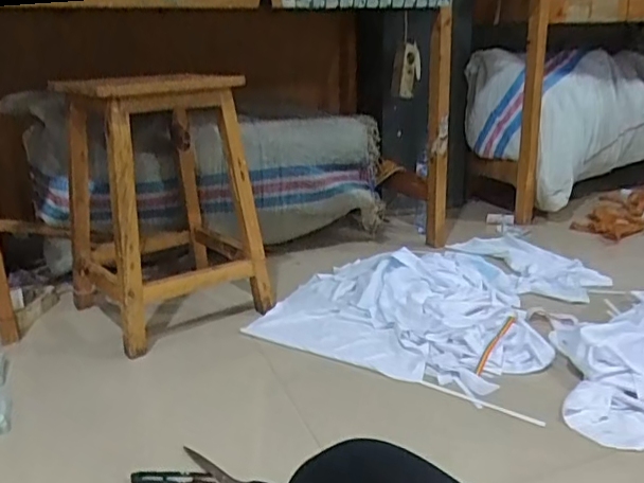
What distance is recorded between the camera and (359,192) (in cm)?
162.6

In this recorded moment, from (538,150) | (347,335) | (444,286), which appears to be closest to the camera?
(347,335)

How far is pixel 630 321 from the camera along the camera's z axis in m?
1.138

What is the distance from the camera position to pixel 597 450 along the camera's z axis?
2.879 feet

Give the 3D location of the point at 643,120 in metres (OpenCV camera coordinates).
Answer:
(1.036, -0.391, 1.973)

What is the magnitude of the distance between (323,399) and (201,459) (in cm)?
22.4

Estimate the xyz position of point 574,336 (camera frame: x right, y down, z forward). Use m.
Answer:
(0.473, 0.177, 1.146)

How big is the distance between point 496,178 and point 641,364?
3.279ft

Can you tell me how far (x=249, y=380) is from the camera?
3.411 feet

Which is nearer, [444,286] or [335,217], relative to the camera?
[444,286]

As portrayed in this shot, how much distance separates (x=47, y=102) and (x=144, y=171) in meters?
0.257

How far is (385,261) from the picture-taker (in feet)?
4.681

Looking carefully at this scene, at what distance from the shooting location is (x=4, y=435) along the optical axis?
37.94 inches

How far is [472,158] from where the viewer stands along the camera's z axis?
189.5 cm

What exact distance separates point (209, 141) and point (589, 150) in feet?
4.190

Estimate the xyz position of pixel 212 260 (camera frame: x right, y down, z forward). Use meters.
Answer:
(-0.275, 0.046, 1.536)

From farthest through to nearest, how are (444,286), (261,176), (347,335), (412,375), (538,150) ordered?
(538,150) > (261,176) > (444,286) > (347,335) > (412,375)

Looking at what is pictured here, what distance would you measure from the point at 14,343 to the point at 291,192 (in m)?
0.706

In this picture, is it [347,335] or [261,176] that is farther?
[261,176]

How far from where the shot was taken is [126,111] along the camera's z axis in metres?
1.065

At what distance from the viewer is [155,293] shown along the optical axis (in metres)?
1.146

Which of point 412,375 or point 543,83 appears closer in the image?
point 412,375

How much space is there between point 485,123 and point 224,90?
3.932ft
